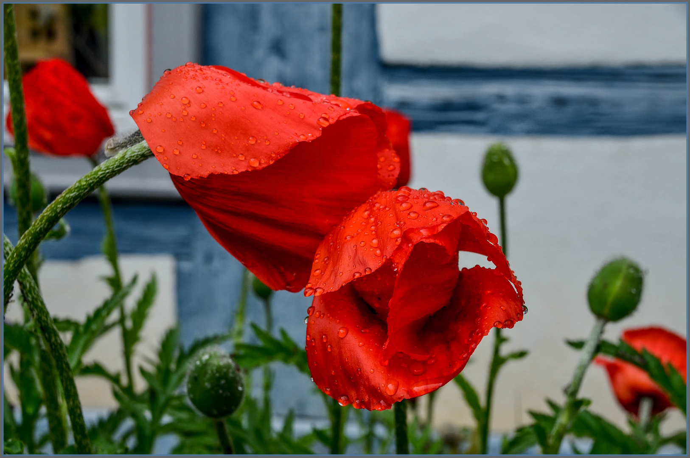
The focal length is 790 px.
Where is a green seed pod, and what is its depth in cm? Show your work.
Position in the image: (215, 384)
Endpoints: (209, 350), (221, 417)
Size in the image = √((221 − 209)² + (417 − 350)²) = 68 px
Actual size ≈ 2.3 cm
Depth = focal length × actual size ÷ size in the image = 790 × 2.3 ÷ 68 = 26.7 cm
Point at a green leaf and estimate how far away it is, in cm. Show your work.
Position in the image: (94, 325)
Endpoints: (69, 360), (134, 276)
Size in the image = √((134 − 69)² + (360 − 276)²) = 106 px
Actual size ≈ 4.1 cm
Depth = focal length × actual size ÷ size in the image = 790 × 4.1 ÷ 106 = 30.6 cm
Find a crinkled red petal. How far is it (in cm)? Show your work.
Position in the image: (231, 121)
Endpoints: (132, 116), (382, 135)
Size in the image = √((382 − 132)² + (135 − 116)²) = 251 px
Actual size ≈ 6.4 cm
Depth = focal length × actual size ÷ size in the image = 790 × 6.4 ÷ 251 = 20.1 cm
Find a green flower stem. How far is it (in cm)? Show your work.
Position in the image: (497, 345)
Endpoints: (484, 452), (505, 200)
Size in the image = √((505 − 484)² + (452 − 200)²) = 253 px
Actual size ≈ 10.4 cm
Depth = focal length × actual size ÷ size in the image = 790 × 10.4 ÷ 253 = 32.5 cm
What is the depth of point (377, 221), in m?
0.200
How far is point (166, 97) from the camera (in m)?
0.205
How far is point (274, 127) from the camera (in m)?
0.202
